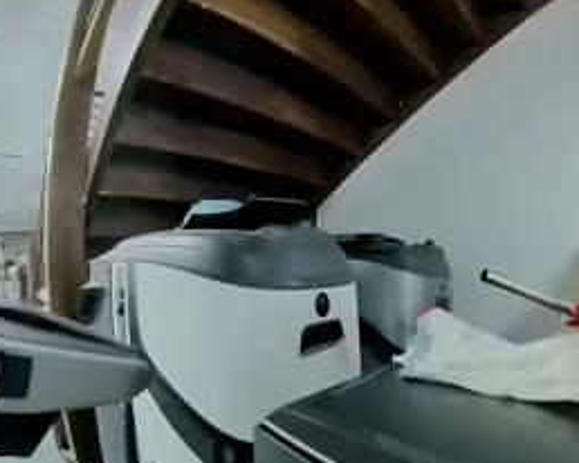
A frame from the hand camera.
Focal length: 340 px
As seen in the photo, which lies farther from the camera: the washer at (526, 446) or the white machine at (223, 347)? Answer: The white machine.
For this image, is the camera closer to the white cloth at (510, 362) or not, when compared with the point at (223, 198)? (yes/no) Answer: Yes.
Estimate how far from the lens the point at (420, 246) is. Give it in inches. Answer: 48.8 in.
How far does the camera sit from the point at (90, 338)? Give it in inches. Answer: 6.0 in.
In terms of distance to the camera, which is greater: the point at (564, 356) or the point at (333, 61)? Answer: The point at (333, 61).
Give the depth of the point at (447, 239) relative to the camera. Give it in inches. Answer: 61.8 in.
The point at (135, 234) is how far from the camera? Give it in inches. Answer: 65.4 in.
